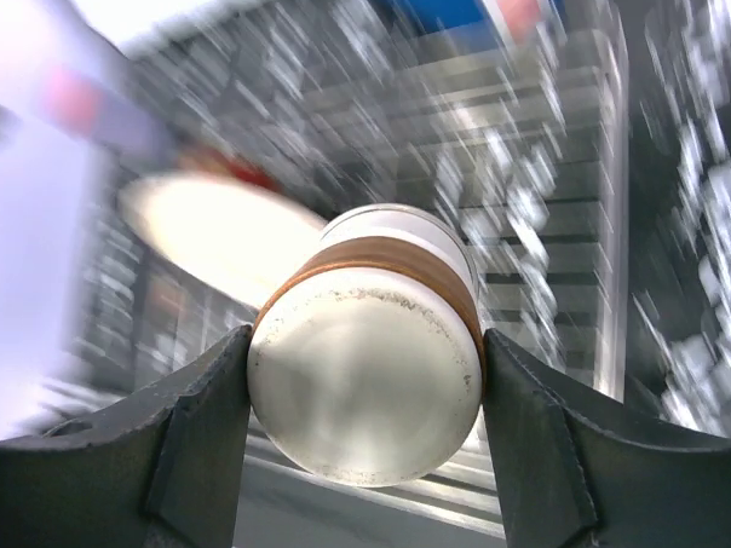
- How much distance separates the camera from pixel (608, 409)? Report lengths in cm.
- It's 8.2 cm away.
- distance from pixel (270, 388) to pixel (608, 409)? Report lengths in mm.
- 81 mm or so.
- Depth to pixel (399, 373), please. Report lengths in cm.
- Roughly 12.0 cm.
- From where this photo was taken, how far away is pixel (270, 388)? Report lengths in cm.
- The camera is 12.5 cm from pixel (270, 388).
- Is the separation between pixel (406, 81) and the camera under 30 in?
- Yep
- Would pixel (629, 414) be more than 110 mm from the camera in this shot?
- Nope
